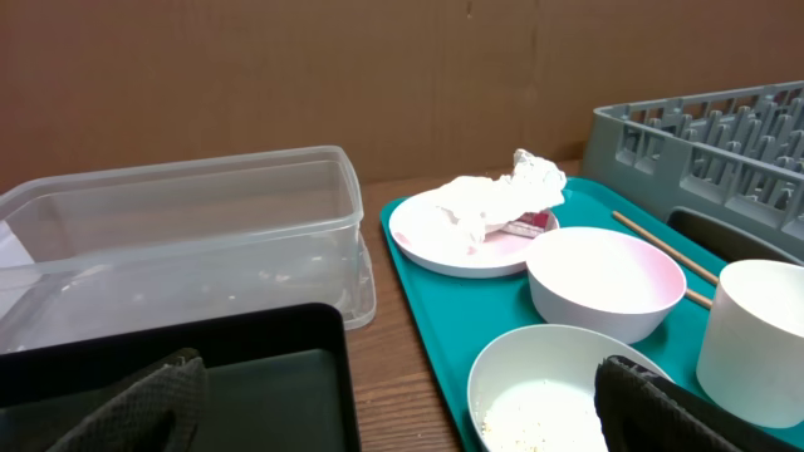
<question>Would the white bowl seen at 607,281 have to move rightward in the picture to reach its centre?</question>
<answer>No</answer>
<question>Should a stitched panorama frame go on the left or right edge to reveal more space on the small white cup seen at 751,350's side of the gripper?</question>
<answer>Right</answer>
